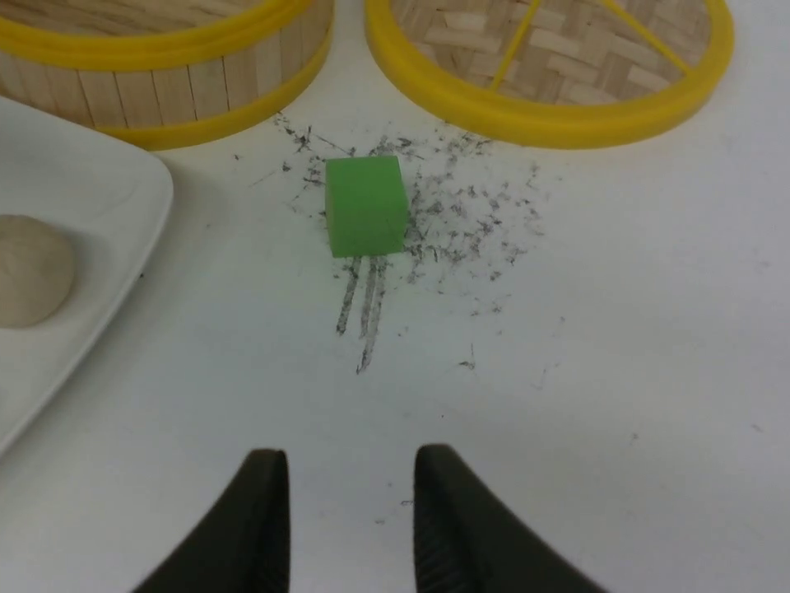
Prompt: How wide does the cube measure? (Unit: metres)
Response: 0.037

